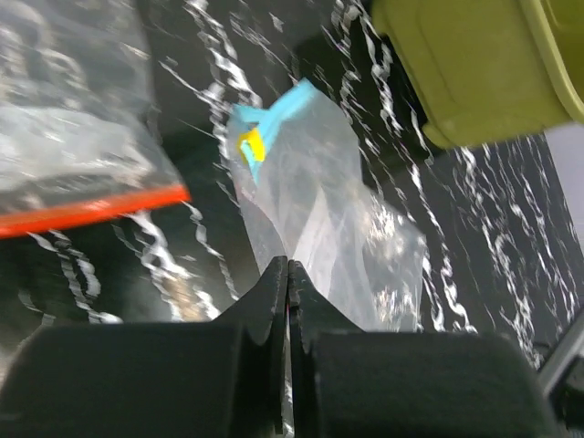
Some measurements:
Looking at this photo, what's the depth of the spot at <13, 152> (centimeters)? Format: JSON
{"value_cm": 21.3}

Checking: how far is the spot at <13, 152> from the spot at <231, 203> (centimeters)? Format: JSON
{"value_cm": 15.6}

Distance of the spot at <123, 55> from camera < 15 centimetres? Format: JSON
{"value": false}

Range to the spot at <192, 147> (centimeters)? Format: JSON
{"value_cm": 30.4}

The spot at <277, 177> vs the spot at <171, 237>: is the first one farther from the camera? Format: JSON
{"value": true}

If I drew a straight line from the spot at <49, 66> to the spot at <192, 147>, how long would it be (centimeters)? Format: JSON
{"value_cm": 11.1}

